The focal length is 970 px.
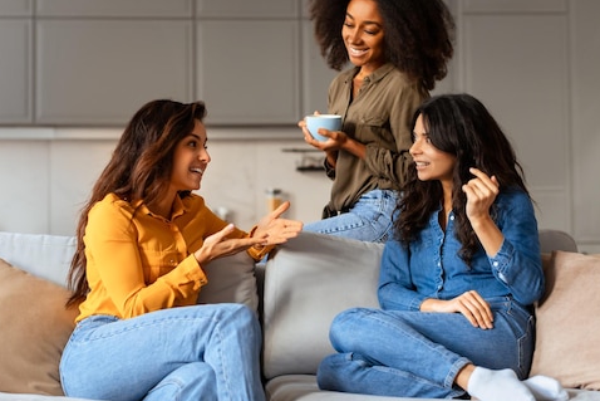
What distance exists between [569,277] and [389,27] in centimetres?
100

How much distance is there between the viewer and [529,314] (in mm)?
2647

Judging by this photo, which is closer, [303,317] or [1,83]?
[303,317]

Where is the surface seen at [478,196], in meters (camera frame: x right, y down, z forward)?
(0.46, -0.01, 2.53)

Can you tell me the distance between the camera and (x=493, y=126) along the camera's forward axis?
2749mm

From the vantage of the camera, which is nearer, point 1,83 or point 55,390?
point 55,390

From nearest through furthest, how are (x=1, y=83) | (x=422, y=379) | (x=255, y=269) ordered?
(x=422, y=379) → (x=255, y=269) → (x=1, y=83)

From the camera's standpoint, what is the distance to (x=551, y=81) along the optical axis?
562 centimetres

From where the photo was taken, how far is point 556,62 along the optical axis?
563 centimetres

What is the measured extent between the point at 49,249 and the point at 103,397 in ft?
1.90

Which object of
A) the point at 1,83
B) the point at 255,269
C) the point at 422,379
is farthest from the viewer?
the point at 1,83

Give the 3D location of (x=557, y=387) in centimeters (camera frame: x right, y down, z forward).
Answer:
(61, 45, 233)

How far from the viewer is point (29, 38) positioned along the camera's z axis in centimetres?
540

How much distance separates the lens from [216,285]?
2.72m

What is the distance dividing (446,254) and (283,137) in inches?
117

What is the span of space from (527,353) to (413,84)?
3.13 ft

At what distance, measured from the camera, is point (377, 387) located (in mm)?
2436

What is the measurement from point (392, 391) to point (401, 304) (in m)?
0.31

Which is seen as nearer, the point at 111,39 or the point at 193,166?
the point at 193,166

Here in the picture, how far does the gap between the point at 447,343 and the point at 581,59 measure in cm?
357

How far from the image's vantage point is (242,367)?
219 cm

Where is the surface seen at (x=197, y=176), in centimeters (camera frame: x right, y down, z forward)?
(-28, -7, 267)

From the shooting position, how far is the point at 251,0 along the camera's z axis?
5.49 m
